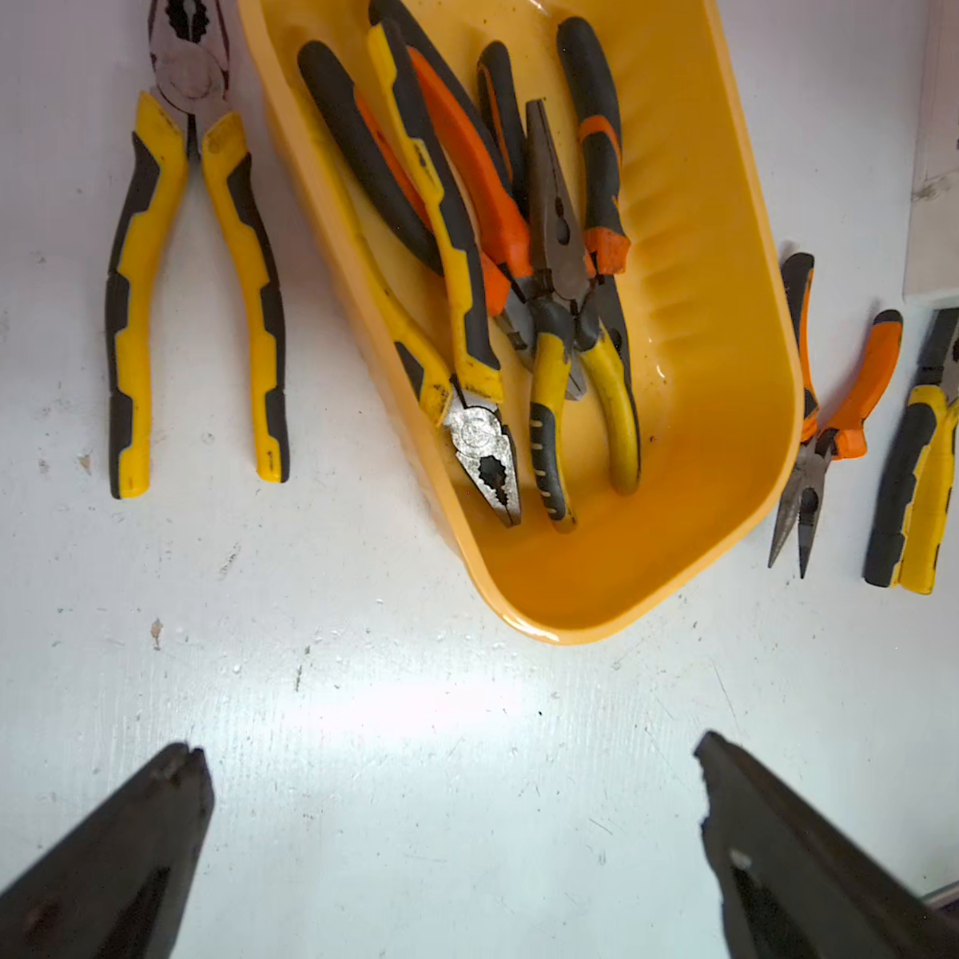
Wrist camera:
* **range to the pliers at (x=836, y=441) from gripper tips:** 31.4 centimeters
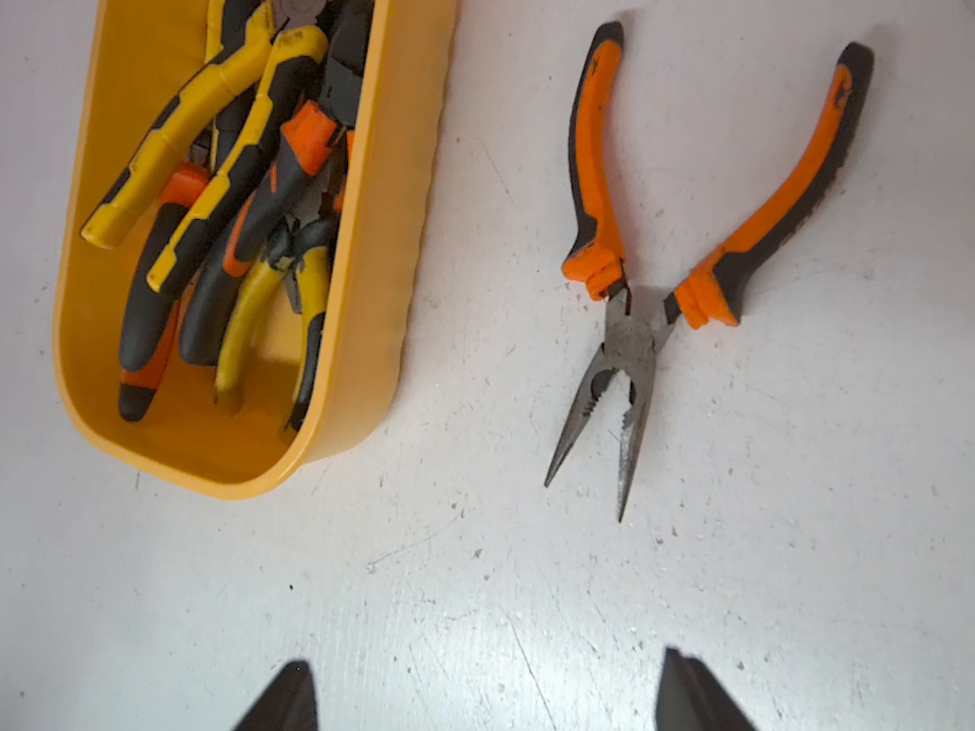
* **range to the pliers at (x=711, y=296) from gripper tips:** 14.9 centimeters
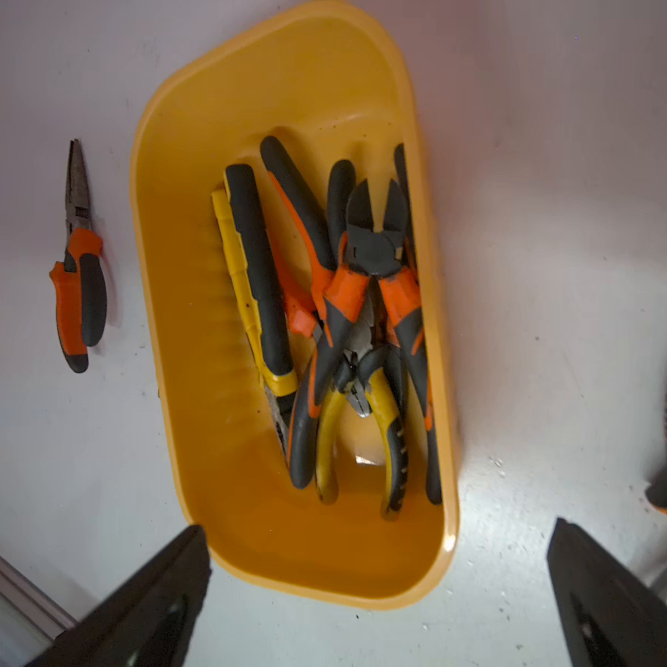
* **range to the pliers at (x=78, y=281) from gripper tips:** 37.2 centimeters
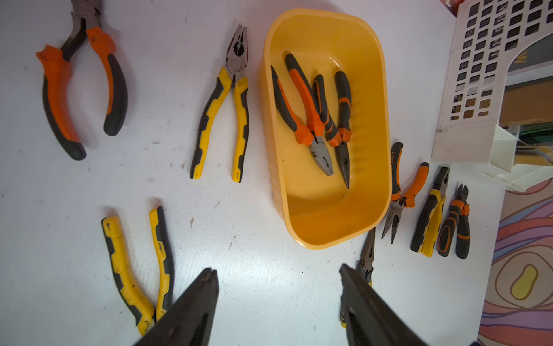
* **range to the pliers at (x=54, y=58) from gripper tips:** 24.7 centimeters
